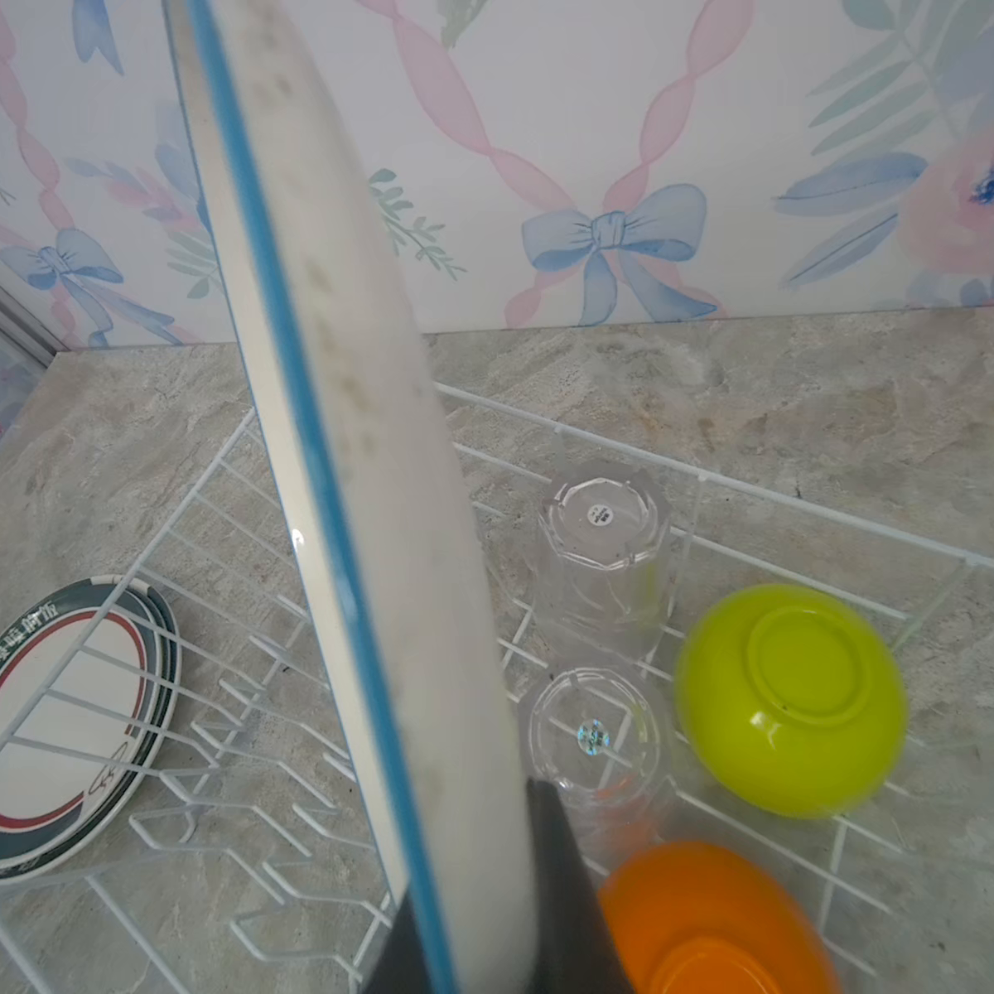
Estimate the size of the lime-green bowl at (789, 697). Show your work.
Actual size ≈ 10.2 cm
Edge pixels: (711, 774), (873, 628)
Size in pixels = √((873 - 711)² + (774 - 628)²) = 218 px
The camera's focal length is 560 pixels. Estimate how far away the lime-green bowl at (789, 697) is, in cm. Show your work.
Depth = focal length · actual size / size in pixels = 560 · 10.2 / 218 = 26.2 cm
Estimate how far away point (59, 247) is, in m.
0.567
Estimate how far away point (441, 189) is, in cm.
44.2
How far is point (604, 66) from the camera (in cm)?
35.6
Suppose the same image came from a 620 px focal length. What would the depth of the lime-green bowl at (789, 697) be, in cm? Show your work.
Depth = focal length · actual size / size in pixels = 620 · 10.2 / 218 = 29.0 cm
